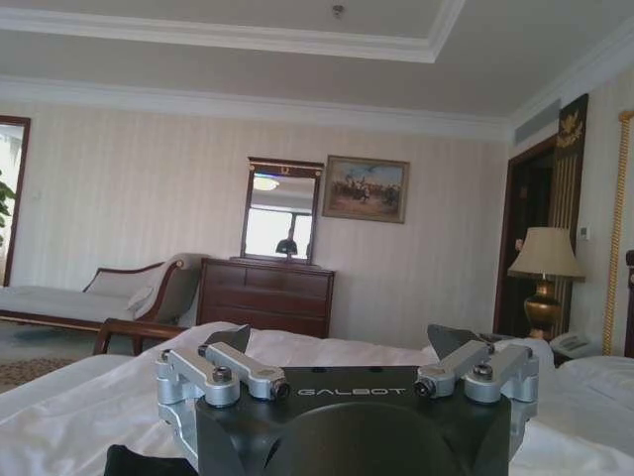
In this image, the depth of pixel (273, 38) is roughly 2.80 m.
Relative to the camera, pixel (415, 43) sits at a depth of 2.76 m.
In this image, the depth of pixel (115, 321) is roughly 1.87 m.
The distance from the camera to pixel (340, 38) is 2.78 m.
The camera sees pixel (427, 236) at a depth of 3.68 m.
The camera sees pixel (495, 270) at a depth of 3.63 m.
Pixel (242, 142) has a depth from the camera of 3.77 m.
